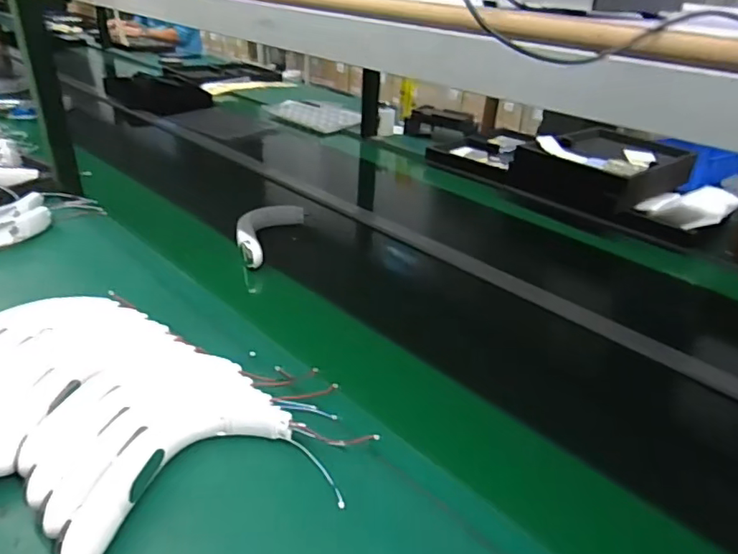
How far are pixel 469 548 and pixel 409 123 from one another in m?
1.527

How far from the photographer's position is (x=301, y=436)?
61.5cm

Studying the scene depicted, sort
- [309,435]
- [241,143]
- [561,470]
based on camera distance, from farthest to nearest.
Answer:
[241,143] → [561,470] → [309,435]

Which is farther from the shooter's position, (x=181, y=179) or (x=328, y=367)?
(x=181, y=179)

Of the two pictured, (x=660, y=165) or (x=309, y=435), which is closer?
(x=309, y=435)

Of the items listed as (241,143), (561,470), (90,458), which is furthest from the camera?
(241,143)

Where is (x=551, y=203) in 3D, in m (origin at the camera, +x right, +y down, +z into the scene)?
(0.474, -0.190, 1.390)

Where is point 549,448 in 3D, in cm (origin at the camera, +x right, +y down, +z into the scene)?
(23.0, 21.9, 68.2)

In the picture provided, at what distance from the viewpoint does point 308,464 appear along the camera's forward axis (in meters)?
0.585

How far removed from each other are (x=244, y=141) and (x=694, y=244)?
139.8 cm

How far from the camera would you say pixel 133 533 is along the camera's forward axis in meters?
0.511

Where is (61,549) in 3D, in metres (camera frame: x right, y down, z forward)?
(-0.254, 0.225, 0.457)

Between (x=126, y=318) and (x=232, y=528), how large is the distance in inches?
13.75

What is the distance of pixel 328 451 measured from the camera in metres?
0.598

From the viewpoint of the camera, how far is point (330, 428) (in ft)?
2.038

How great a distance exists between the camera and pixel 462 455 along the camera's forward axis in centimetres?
69.3

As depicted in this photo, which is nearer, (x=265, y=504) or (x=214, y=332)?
(x=265, y=504)

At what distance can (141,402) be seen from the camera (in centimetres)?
60.7

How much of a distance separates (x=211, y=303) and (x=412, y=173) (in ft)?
4.209

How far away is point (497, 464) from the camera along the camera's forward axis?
692 mm

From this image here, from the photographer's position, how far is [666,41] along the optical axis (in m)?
0.314

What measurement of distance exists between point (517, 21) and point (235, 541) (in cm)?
50.8

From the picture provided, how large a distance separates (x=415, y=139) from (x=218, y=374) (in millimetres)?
1351
